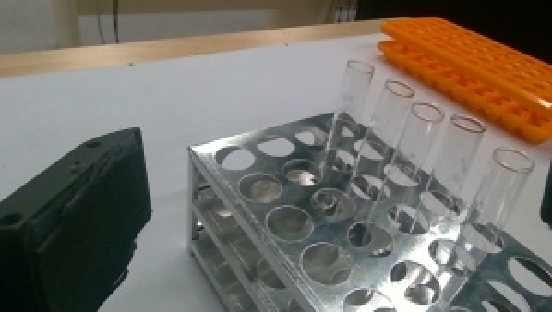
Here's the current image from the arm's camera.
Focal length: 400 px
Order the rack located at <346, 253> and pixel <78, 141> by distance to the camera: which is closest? The rack located at <346, 253>, I think.
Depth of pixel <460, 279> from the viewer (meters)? Close to 0.149 m.
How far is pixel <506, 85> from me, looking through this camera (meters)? 0.386 m.
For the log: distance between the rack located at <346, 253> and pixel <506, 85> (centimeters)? About 32.9 cm.
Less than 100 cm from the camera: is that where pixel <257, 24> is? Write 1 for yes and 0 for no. 0
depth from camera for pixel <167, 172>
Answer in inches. Somewhere near 11.4 in.
